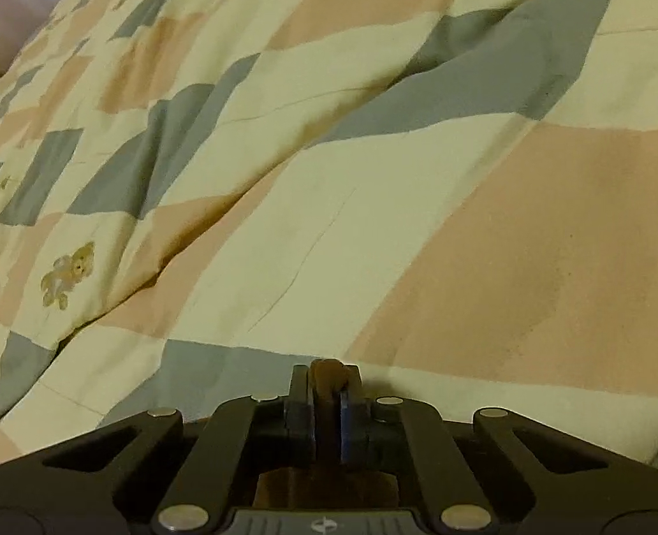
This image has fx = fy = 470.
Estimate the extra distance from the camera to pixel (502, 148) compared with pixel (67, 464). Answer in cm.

13.3 centimetres

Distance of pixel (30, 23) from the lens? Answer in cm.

136.5 centimetres

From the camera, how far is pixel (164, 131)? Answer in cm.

37.7 centimetres

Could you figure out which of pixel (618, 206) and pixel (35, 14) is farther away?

pixel (35, 14)

